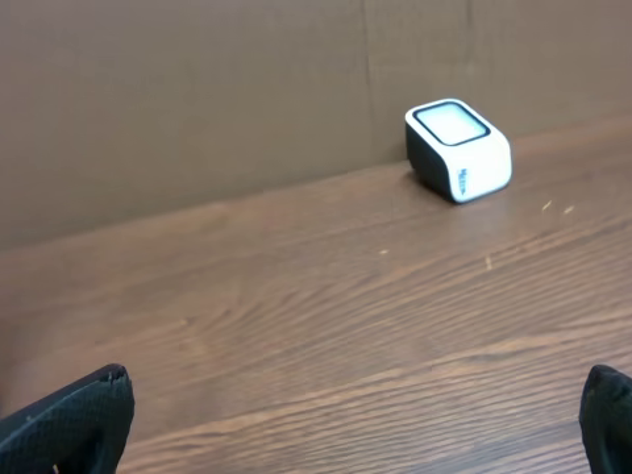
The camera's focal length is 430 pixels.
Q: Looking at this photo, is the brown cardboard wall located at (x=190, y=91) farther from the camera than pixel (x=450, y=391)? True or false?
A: true
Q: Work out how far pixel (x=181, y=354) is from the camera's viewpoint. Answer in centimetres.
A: 36.6
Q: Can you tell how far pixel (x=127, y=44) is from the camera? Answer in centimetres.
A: 53.6
